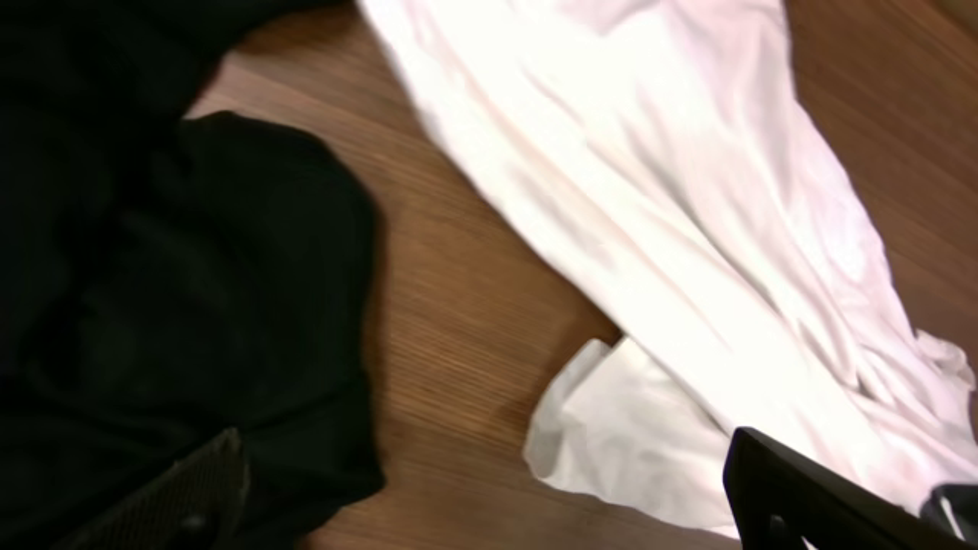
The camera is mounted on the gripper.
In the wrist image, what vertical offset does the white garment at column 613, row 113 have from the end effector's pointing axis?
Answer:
0.033 m up
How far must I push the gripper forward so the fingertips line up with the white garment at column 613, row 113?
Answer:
0.208 m
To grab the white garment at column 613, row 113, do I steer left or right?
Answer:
right
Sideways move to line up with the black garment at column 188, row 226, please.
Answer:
0.128 m to the left
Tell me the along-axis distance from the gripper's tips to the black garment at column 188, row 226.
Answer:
0.127 m
